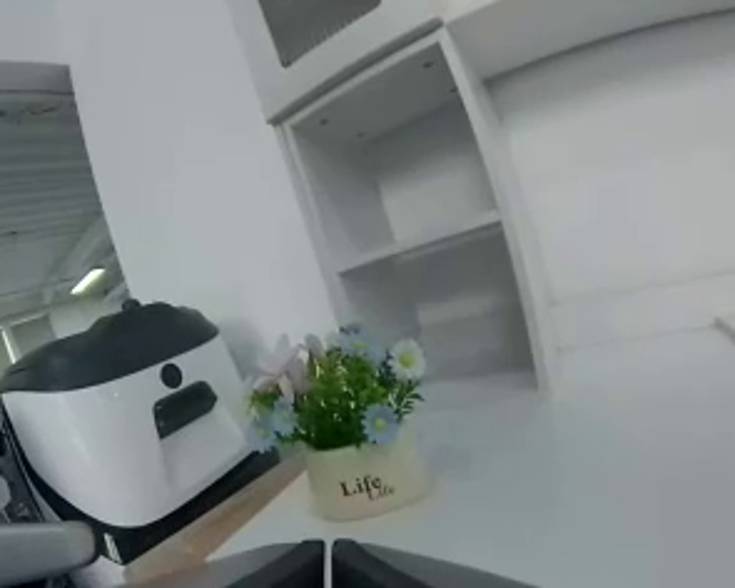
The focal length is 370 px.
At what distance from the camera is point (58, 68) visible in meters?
1.330

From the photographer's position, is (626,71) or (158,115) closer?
(626,71)

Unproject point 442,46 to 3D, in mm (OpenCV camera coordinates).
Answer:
(96, -313, 447)

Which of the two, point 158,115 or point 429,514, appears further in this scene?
point 158,115

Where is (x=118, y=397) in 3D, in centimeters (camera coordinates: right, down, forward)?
(-45.9, 17.7, 59.1)

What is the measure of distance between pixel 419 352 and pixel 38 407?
27.92 inches

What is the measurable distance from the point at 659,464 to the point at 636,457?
0.024 meters

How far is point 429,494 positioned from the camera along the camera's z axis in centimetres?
33.1

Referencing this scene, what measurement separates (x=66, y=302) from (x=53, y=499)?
219.69 inches

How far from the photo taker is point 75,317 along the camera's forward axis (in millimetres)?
4664

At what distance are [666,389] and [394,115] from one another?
0.594m

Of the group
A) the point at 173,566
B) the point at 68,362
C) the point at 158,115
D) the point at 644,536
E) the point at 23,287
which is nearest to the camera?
the point at 644,536

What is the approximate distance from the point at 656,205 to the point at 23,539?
820mm

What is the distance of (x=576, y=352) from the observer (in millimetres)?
598

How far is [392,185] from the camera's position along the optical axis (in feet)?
2.529

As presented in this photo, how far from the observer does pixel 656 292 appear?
22.27 inches

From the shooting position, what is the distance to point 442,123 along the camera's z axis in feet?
2.300

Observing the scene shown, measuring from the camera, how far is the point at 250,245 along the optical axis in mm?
959

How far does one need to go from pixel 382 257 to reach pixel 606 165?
411 mm

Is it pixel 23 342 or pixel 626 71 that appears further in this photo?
pixel 23 342

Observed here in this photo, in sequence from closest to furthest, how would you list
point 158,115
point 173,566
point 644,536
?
point 644,536, point 173,566, point 158,115

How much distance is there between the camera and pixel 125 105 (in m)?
1.149

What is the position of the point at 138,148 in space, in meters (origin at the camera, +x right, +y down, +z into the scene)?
(-0.762, -0.523, 1.150)
